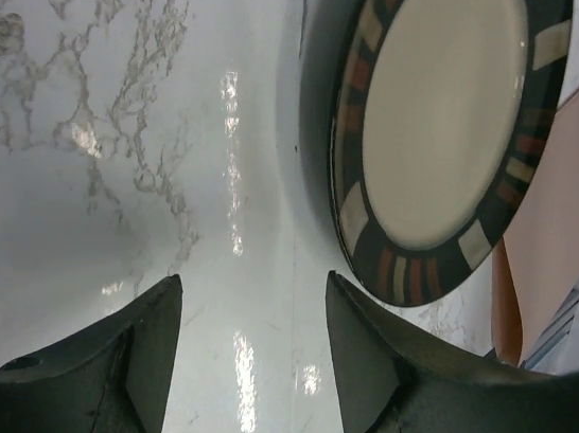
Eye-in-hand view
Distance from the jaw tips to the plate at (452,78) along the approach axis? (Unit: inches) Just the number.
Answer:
5.2
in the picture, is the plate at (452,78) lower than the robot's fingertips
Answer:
no
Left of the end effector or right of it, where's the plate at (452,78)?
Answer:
right
